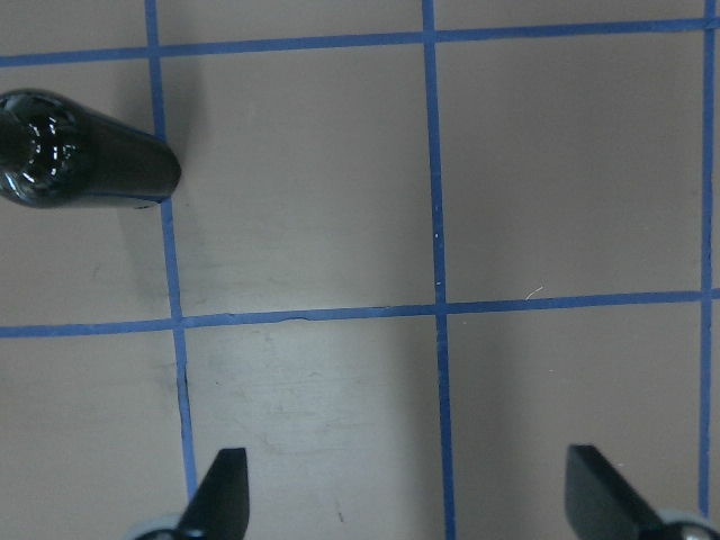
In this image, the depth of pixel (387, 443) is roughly 487 millimeters.
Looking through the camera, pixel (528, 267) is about 471 millimeters away.
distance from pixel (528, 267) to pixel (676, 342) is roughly 155 millimeters
